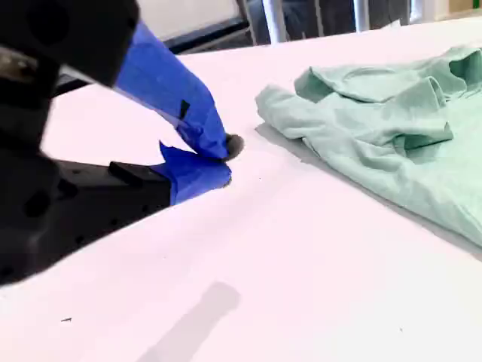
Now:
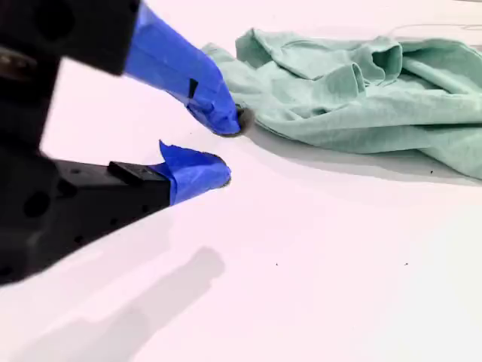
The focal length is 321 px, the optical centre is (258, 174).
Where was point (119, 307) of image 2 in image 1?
out of view
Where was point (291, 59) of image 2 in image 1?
[355, 87]
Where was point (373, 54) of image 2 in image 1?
[450, 64]
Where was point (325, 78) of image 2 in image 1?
[396, 97]
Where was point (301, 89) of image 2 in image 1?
[369, 113]
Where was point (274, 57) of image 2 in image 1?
[336, 89]
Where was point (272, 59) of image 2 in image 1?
[333, 90]
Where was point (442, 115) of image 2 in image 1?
out of view
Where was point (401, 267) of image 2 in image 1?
out of view
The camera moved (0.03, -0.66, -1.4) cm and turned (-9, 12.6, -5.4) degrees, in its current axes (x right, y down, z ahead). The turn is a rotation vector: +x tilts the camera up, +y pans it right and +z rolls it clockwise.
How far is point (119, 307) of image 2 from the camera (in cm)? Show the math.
Match in image 1: out of view, so can't triangulate
Depth by eye: about 11.3 cm
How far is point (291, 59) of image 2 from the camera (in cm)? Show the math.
Match in image 1: (355, 87)
Lens distortion: too large to triangulate
Depth by eye: about 26.3 cm
